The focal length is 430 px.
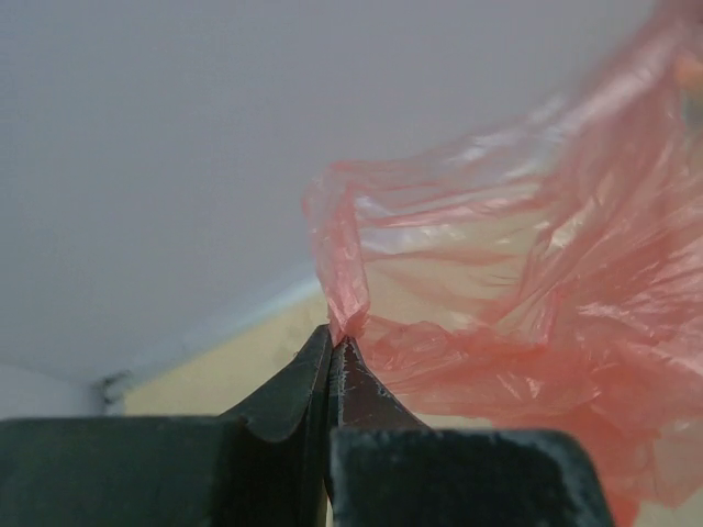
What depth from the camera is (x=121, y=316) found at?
499 millimetres

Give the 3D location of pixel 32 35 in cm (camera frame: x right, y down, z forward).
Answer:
(-21.3, -15.1, 27.8)

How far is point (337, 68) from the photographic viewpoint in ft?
1.186

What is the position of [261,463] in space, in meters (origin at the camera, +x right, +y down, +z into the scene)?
(-0.010, 0.021, 0.044)

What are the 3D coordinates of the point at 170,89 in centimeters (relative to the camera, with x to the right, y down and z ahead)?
(-14.6, -13.8, 33.0)

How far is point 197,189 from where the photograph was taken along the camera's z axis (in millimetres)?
405

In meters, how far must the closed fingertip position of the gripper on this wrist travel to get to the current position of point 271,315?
0.389

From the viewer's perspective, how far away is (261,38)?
1.066ft

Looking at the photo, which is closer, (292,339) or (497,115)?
(497,115)

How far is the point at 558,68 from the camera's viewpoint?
17.12 inches

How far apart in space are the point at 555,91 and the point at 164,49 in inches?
14.56

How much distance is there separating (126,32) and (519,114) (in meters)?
0.364

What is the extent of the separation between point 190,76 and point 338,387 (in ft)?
1.043

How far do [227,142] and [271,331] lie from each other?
0.230 meters

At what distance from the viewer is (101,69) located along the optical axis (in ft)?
0.999

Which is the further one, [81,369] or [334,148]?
[81,369]

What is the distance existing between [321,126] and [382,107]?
0.062 meters

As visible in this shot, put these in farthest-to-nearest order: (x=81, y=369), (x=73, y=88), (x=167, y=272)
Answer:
(x=81, y=369), (x=167, y=272), (x=73, y=88)

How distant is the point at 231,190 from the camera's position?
418mm

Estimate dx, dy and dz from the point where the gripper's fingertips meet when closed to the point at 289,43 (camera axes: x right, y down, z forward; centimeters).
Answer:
(-4.6, -20.0, 18.6)

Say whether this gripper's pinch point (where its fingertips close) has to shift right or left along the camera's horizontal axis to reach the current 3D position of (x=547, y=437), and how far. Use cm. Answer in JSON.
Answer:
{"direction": "right", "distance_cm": 2.3}

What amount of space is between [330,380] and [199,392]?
0.462m

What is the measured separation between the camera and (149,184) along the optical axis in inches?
15.17

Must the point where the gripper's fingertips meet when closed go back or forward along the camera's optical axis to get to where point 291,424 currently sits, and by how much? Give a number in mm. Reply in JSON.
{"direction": "back", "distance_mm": 77}

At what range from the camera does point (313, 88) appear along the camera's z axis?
1.209 ft

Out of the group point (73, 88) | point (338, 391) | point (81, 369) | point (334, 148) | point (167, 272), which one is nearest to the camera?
point (338, 391)
